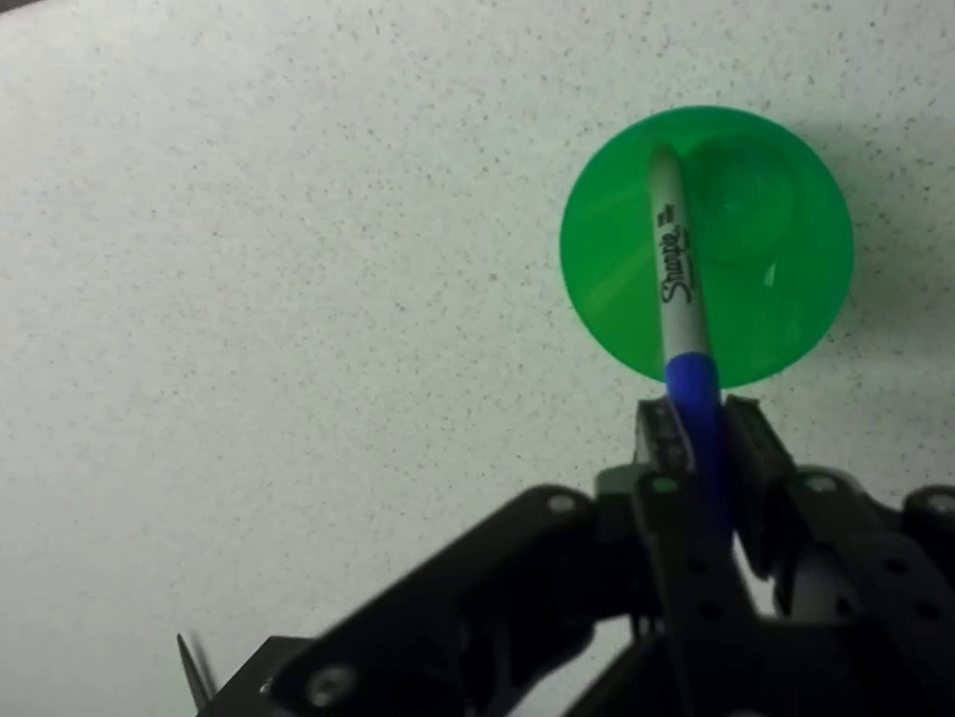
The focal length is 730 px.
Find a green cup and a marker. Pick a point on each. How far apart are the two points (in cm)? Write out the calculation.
Green cup: at (773, 247), depth ≈ 20.9 cm
Marker: at (684, 330), depth ≈ 17.7 cm
Difference in the image plane ≈ 4.0 cm
Depth difference = 20.9 − 17.7 = 3.2 cm
Straight-line distance = √(difference in the image plane² + depth difference²) = √(4.0² + 3.2²) = 5.1 cm
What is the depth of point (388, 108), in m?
0.293
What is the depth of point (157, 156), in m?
0.340
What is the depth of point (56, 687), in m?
0.574
